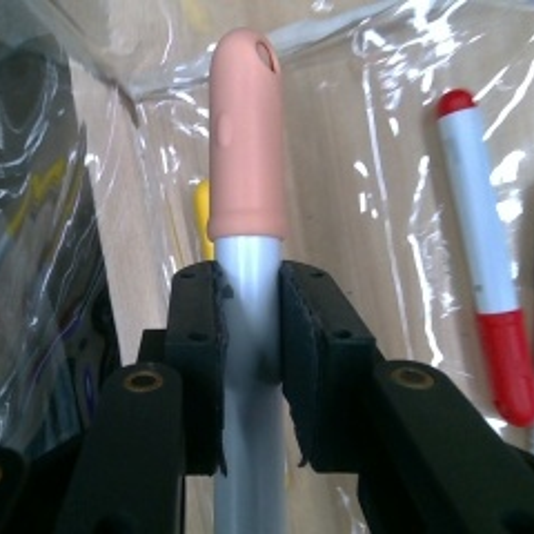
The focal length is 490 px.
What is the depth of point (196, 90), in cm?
21.2
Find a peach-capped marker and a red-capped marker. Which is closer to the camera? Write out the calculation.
Peach-capped marker: at (248, 183), depth ≈ 10.9 cm
Red-capped marker: at (512, 381), depth ≈ 19.0 cm
Comparison: 10.9 < 19.0
Answer: peach-capped marker
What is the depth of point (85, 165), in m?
0.222
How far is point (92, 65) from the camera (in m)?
0.218
